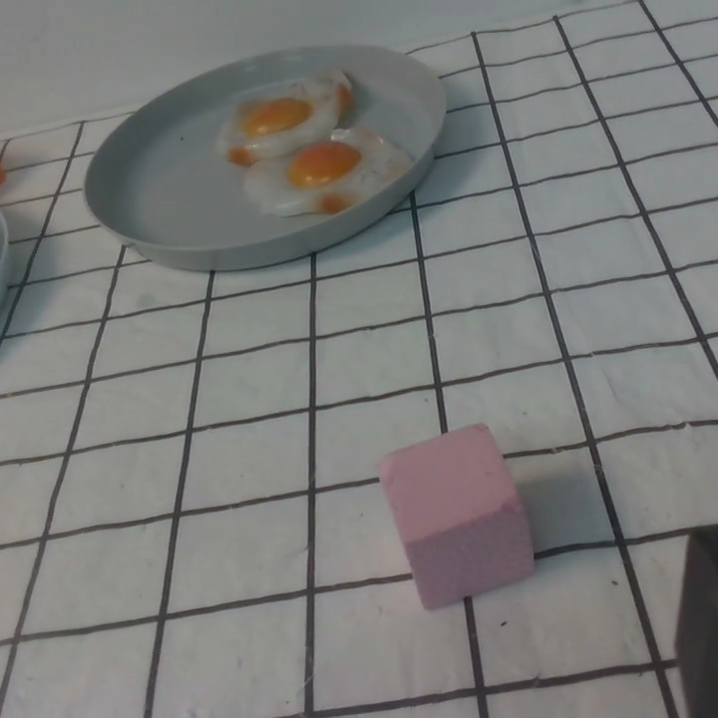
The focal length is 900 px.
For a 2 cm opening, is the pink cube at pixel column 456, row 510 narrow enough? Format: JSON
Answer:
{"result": false}
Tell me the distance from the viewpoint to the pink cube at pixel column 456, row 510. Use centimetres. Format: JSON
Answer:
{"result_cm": 24.7}
